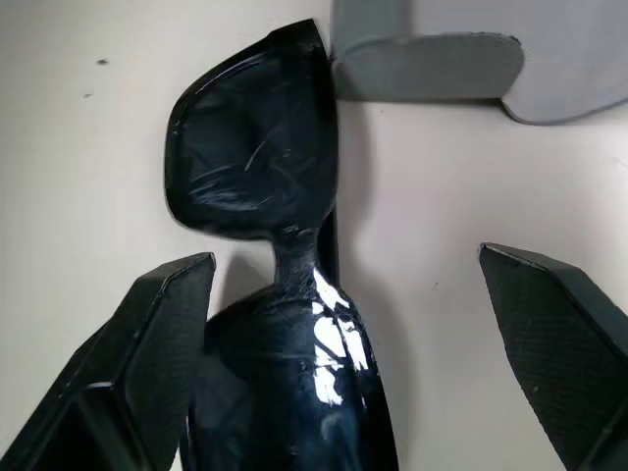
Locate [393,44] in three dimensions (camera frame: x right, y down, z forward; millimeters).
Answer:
(24, -54, 111)

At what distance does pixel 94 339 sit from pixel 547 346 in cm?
8.0

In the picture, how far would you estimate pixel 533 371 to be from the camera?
0.251ft

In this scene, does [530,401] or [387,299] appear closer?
[530,401]

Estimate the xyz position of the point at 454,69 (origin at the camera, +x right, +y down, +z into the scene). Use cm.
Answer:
(4.3, -5.0, 11.7)

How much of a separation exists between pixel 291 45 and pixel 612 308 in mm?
102

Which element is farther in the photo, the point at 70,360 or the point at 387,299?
the point at 387,299

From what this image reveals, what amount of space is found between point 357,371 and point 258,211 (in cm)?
4.7

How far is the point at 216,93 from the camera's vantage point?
0.372 feet

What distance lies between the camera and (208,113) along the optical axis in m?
0.113

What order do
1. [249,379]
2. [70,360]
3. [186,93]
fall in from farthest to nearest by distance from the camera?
[186,93]
[249,379]
[70,360]

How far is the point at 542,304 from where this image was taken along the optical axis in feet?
0.245

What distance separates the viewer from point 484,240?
0.115m

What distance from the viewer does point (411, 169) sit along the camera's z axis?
121 millimetres

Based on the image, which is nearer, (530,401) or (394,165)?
(530,401)

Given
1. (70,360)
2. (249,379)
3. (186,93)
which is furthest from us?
(186,93)

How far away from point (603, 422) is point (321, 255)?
6.2 cm

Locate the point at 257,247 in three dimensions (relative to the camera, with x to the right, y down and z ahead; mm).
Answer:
(-16, 4, 118)

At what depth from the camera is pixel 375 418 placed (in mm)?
86

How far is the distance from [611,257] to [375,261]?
73 mm

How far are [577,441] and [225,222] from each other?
0.088 meters

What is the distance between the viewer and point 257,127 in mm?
110

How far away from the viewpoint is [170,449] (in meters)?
0.071
